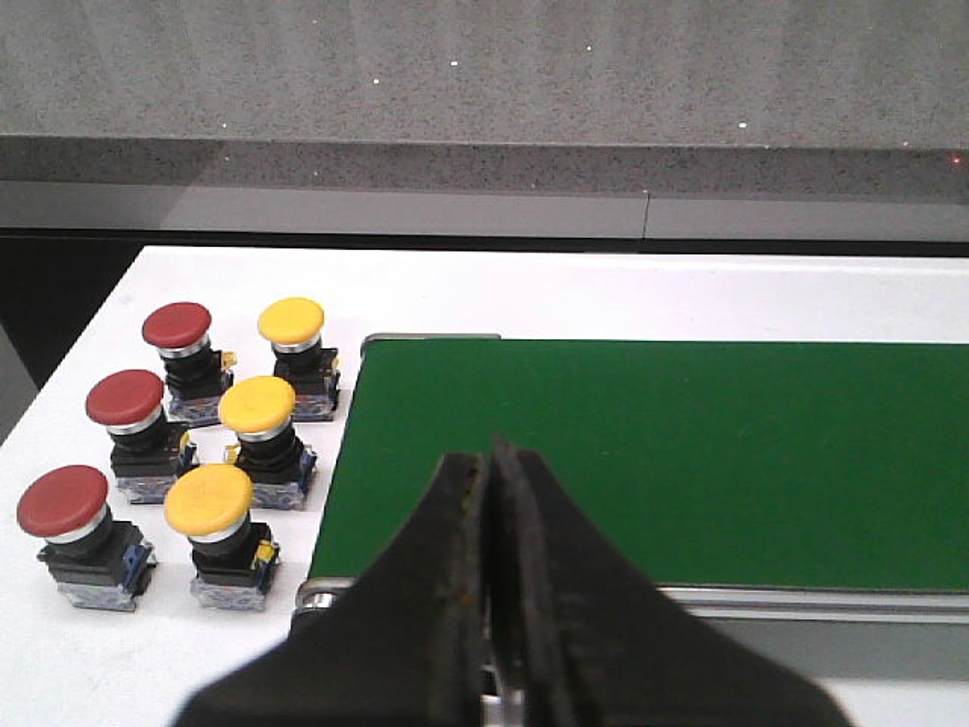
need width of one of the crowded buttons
I'd estimate 3.7 centimeters.

